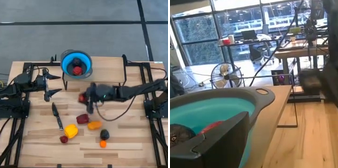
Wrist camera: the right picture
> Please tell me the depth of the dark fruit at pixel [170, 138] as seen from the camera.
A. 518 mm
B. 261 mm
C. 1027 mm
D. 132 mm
B
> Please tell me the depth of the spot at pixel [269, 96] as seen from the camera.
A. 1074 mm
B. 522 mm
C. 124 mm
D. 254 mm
D
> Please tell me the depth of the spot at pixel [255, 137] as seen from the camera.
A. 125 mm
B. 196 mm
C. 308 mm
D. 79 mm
C
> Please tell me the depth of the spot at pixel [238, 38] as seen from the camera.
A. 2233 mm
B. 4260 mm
B
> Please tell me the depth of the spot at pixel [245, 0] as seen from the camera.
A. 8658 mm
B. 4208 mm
B
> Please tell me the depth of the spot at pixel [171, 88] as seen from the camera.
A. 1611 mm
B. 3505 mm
B
